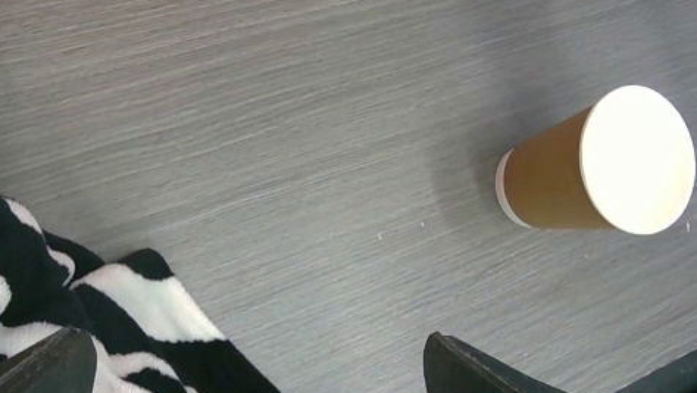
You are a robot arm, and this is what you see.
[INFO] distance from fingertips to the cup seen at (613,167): 284 millimeters
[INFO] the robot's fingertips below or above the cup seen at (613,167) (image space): below
